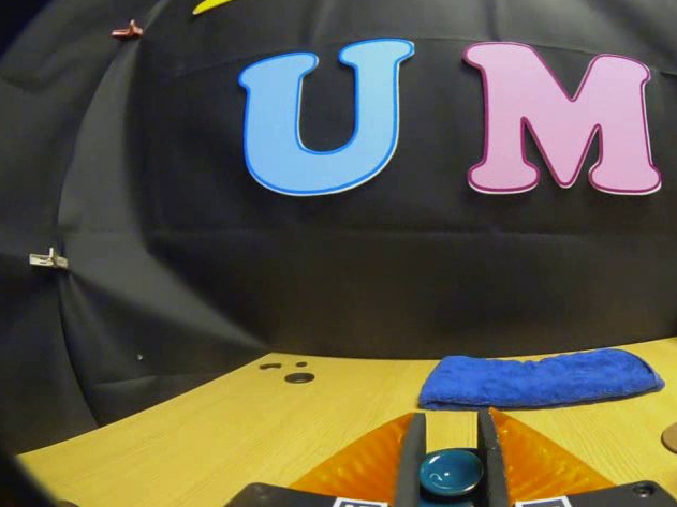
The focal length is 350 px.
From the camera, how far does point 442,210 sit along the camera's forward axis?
533mm

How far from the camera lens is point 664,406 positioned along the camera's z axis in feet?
0.75

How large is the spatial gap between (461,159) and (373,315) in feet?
1.14

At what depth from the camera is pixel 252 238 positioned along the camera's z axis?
2.096ft

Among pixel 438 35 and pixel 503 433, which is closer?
pixel 503 433

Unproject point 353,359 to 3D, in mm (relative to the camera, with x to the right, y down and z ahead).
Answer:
(20, 240, 655)

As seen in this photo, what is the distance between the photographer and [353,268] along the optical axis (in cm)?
59.7

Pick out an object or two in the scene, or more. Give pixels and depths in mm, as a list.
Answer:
- blue towel (540, 377): 396 mm
- blue teacup lid (451, 472): 93 mm

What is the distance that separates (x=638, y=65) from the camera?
1.199 feet

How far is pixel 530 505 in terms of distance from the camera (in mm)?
52

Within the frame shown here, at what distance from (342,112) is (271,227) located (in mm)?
264

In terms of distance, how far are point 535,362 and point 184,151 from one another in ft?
2.69

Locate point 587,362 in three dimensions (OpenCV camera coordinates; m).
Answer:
(0.378, 0.206, 0.404)

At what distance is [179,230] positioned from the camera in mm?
680

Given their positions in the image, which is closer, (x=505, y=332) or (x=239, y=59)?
(x=505, y=332)

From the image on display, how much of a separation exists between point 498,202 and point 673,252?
38.3cm

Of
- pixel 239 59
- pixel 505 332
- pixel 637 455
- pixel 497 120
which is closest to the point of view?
pixel 637 455

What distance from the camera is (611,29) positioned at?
372 millimetres
